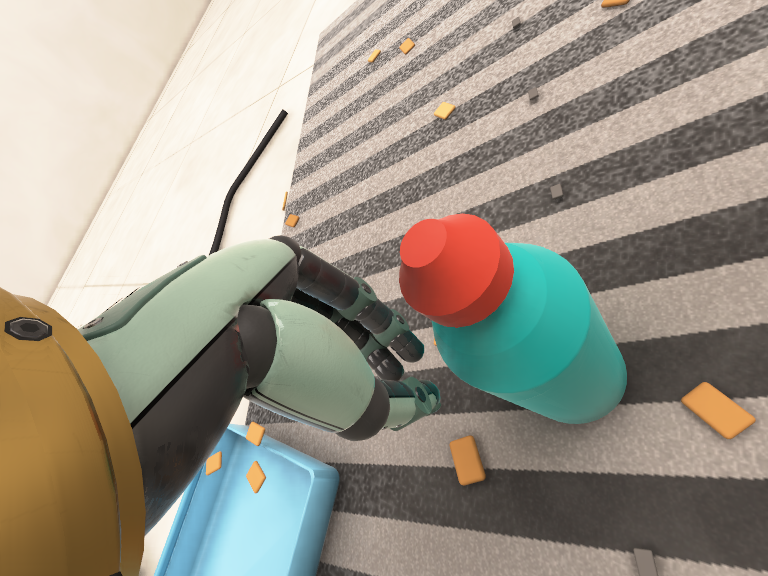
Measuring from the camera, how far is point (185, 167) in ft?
3.564

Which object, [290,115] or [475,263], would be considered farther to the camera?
[290,115]

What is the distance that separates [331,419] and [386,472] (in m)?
0.231

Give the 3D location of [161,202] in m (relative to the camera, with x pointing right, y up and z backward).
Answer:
(-0.694, 0.267, -1.104)

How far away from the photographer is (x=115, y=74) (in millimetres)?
1904

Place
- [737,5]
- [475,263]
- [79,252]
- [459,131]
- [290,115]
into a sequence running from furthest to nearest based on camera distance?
[79,252]
[290,115]
[459,131]
[737,5]
[475,263]

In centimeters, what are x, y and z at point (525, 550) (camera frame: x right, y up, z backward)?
(8.5, -15.7, -21.2)

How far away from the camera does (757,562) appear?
160mm

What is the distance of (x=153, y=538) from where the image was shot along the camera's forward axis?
463mm

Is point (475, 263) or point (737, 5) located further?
point (737, 5)

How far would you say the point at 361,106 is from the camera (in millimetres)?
539

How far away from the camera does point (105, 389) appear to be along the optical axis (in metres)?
0.045

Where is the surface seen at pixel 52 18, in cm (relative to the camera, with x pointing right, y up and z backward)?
(-160.5, 130.5, -171.4)

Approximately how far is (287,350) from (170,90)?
2.390 m

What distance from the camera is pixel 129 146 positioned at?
1.951m

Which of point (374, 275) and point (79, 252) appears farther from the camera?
point (79, 252)

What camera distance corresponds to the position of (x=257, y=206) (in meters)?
0.657

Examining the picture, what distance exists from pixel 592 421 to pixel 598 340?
0.105 meters

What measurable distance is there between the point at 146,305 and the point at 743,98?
0.350 metres

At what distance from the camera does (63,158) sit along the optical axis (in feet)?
5.718

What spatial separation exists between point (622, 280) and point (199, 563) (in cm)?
48.1

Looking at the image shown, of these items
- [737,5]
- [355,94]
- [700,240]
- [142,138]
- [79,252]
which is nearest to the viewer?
[700,240]

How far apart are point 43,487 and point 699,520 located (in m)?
0.254
